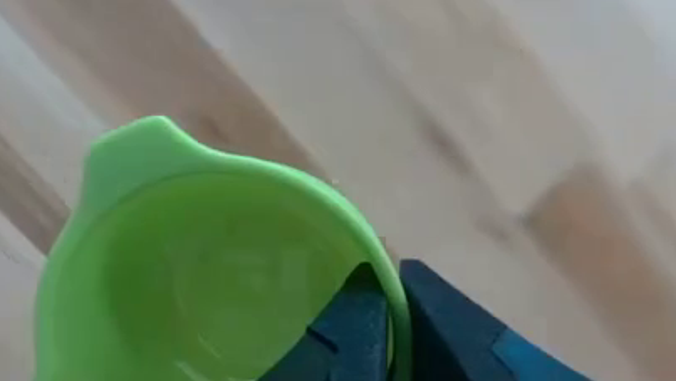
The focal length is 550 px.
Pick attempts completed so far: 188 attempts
Operator: What's the distance from my viewpoint to the raised green cup at (x=207, y=291) (centimetres)? Answer in a sentence.
Robot: The raised green cup at (x=207, y=291) lies at roughly 12 centimeters from the camera.
Operator: Where along the depth axis is the spot at (x=624, y=361), counting from the camera (centimetres)? Answer in a sentence.
Robot: The spot at (x=624, y=361) has a depth from the camera of 22 centimeters.
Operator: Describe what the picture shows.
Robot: A dark gripper holds the rim of a bright green cup or bowl above a light wooden surface.
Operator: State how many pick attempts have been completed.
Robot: 188 attempts
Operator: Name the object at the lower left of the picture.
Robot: a green cup or bowl
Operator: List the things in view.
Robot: green cup or bowl, dark gripper fingers, wooden surface
